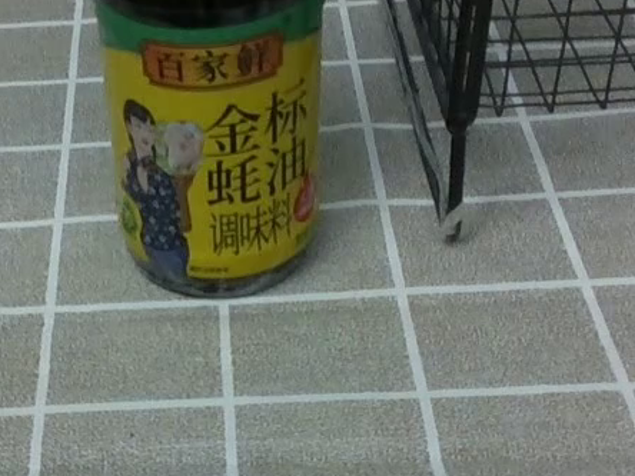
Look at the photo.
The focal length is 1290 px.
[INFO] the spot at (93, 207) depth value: 0.399 meters
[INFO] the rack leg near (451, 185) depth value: 0.379 meters
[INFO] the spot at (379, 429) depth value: 0.327 meters
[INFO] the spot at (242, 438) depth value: 0.323 meters
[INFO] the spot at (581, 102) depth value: 0.447 meters
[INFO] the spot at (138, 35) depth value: 0.319 meters
